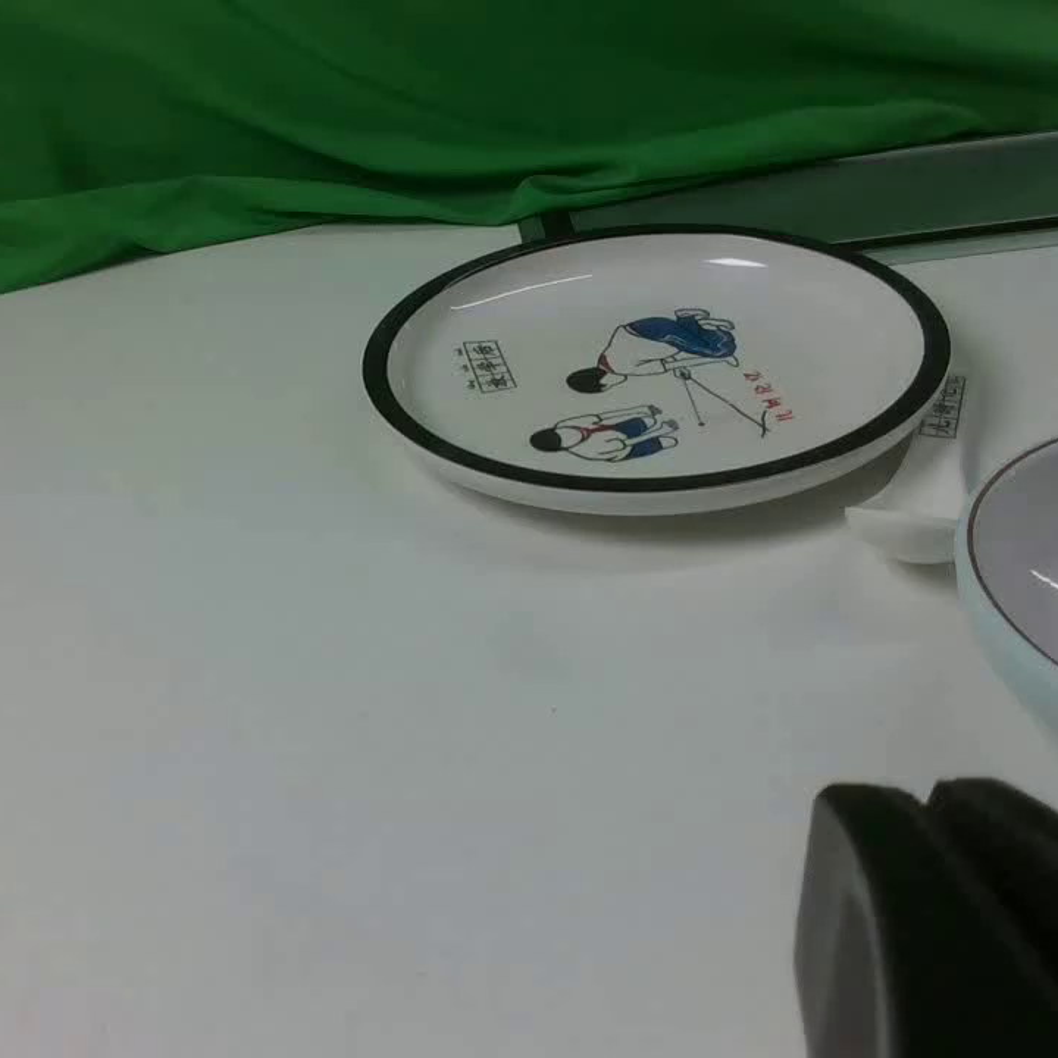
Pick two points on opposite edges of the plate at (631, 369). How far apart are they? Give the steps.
Actual size ≈ 18.6 cm
Edge pixels: (365, 380), (948, 360)
Size in the image = sqrt((948 - 365)^2 + (380 - 360)^2) = 583 px
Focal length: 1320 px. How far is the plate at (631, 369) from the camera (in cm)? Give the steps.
Depth = focal length * actual size / size in the image = 1320 * 18.6 / 583 = 42.1 cm
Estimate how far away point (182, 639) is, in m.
0.381
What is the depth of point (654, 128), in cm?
61.1
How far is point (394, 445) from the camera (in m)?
0.454
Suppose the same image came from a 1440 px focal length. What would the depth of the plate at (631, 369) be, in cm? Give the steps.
Depth = focal length * actual size / size in the image = 1440 * 18.6 / 583 = 45.9 cm
